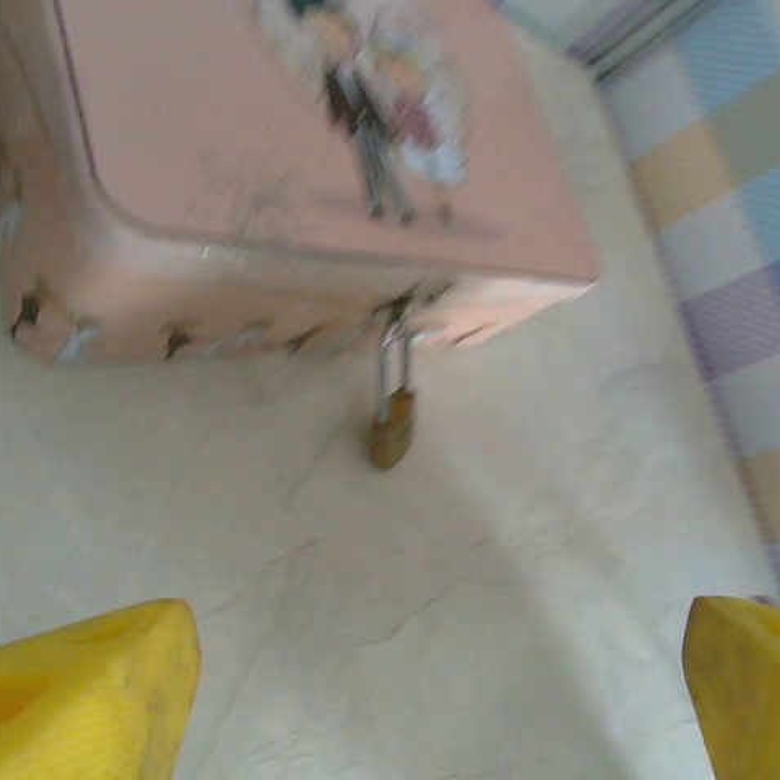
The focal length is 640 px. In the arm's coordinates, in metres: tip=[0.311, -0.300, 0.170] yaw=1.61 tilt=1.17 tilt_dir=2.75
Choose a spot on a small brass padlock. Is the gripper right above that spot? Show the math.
Small brass padlock: at (395, 405)
Where the gripper would land: (79, 702)
Gap right in the image ~ 0.090 m
Gap up in the image ~ 0.120 m
Image right, in the arm's axes = (cos(yaw), sin(yaw)) = (cos(1.61), sin(1.61)) = (-0.039, 0.999)
Image up, in the arm's axes = (-sin(yaw), cos(yaw)) = (-0.999, -0.039)
Move = gap right * image right + gap up * image up = 0.090 * (-0.039, 0.999) + 0.120 * (-0.999, -0.039) = (-0.123, 0.085) m
Goal = tip + move = (0.311, -0.300) + (-0.123, 0.085) = (0.188, -0.215) m
Length of the move = sqrt((-0.123)**2 + 0.085**2) = 0.150 m
Lined up (within 0.02 m)? 0.150 >= 0.02, so no
